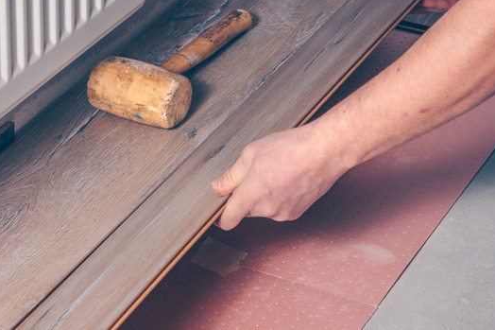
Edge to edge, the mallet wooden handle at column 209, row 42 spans 0.1 feet.
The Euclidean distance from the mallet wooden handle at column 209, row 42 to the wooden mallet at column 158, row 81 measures 0.6 feet.
